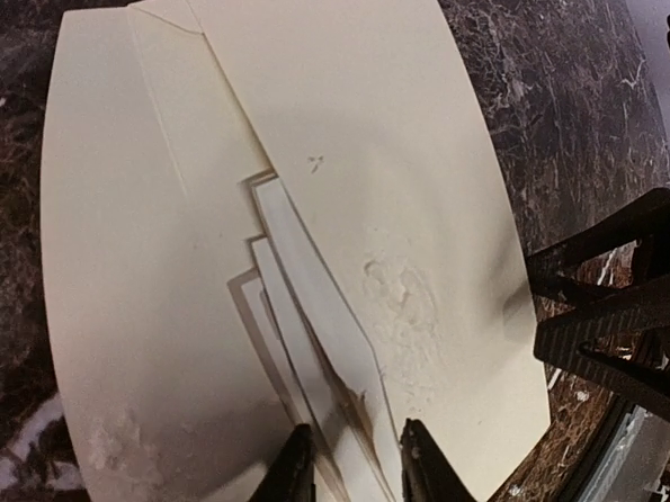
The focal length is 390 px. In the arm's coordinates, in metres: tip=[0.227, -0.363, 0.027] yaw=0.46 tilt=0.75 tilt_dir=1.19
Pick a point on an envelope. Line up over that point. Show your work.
Envelope: at (188, 93)
Where the gripper would land: (336, 423)
Offset right in the picture ≈ -0.040 m
Offset up in the picture ≈ 0.089 m
Picture right, in the arm's axes = (cos(yaw), sin(yaw)) = (cos(0.46), sin(0.46)) = (0.896, 0.444)
Picture up, in the arm's axes = (-sin(yaw), cos(yaw)) = (-0.444, 0.896)
Move = offset right * picture right + offset up * picture up = -0.040 * (0.896, 0.444) + 0.089 * (-0.444, 0.896) = (-0.075, 0.062) m
Target = tip + move = (0.227, -0.363) + (-0.075, 0.062) = (0.152, -0.301) m
Distance to move = sqrt((-0.075)^2 + 0.062^2) = 0.097 m
Already lined up (within 0.02 m)? 0.097 >= 0.02, so no
